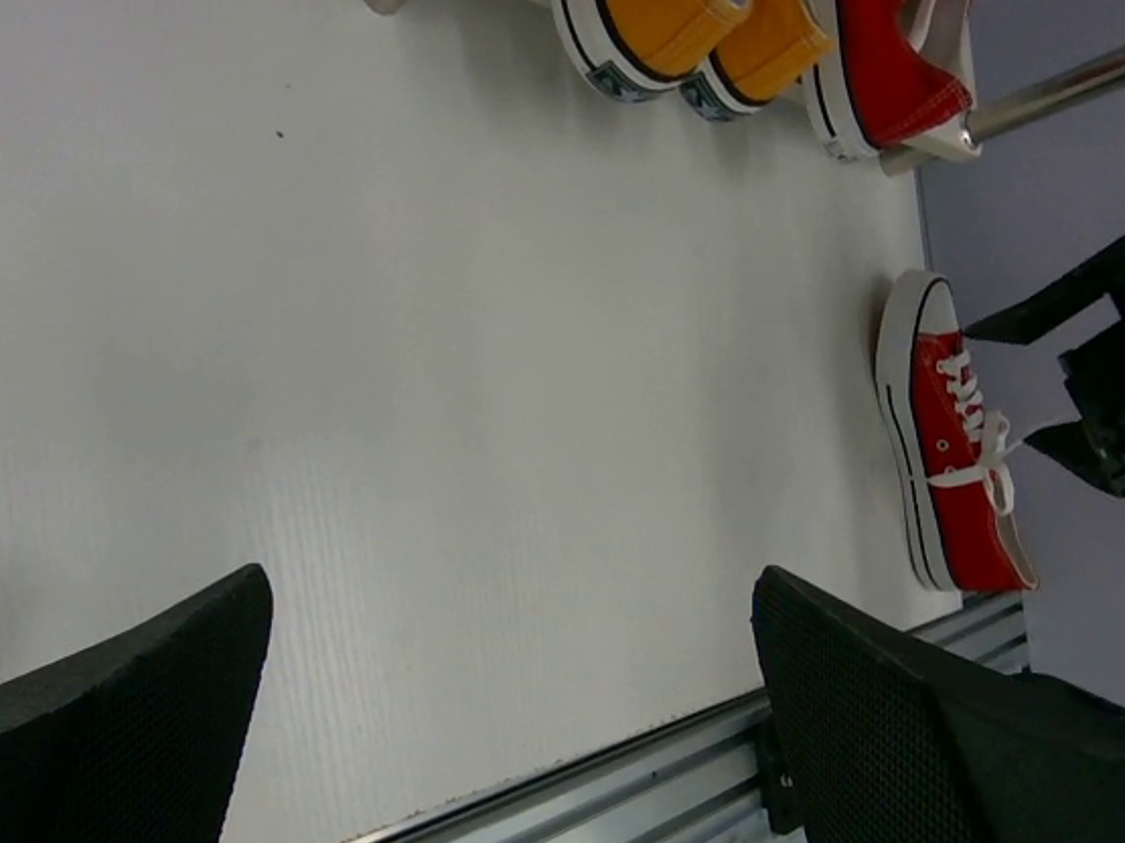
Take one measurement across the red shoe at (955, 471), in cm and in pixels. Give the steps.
Actual size ≈ 24.3 cm
Endpoints: (915, 272), (980, 590)
Size in pixels = √((980 - 915)² + (590 - 272)²) = 325 px
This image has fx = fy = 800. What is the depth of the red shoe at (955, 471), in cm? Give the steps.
Distance from the camera = focal length × actual size / size in pixels = 800 × 24.3 / 325 = 59.8 cm
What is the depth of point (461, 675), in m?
0.364
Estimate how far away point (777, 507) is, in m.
0.520
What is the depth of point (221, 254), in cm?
31.0
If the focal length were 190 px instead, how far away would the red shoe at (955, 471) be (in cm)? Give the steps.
Distance from the camera = focal length × actual size / size in pixels = 190 × 24.3 / 325 = 14.2 cm
